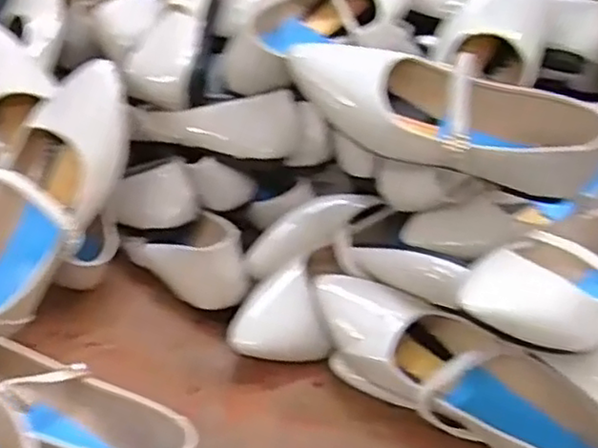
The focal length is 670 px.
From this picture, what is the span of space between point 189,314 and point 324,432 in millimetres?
167

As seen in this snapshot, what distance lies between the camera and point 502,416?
546 millimetres

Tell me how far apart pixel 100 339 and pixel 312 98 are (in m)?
0.28

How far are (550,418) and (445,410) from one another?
0.08m

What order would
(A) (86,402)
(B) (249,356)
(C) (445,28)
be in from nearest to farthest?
(A) (86,402) < (B) (249,356) < (C) (445,28)

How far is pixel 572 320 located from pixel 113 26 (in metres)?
0.54

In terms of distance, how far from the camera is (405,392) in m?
0.52

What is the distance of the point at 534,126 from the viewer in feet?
1.81

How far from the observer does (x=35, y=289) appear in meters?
0.54

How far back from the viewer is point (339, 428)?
54.5cm

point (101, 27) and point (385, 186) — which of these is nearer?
point (385, 186)

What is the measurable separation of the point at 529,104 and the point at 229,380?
13.22 inches

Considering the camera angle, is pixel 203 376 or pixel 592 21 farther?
pixel 592 21

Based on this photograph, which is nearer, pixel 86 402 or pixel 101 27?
pixel 86 402

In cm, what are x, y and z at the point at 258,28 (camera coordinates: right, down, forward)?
(-3.9, -18.9, 64.8)

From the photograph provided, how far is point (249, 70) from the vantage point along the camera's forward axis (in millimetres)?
610

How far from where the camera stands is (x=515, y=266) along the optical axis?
0.48 m

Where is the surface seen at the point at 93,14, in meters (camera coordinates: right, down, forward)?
(-0.221, -0.226, 0.714)

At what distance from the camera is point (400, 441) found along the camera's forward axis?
0.54 meters

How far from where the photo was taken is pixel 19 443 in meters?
0.36

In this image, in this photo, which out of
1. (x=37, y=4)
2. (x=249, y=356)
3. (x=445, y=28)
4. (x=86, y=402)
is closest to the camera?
(x=86, y=402)

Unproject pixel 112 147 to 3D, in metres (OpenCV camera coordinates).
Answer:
(-0.163, -0.067, 0.577)

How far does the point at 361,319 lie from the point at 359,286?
3.4 cm
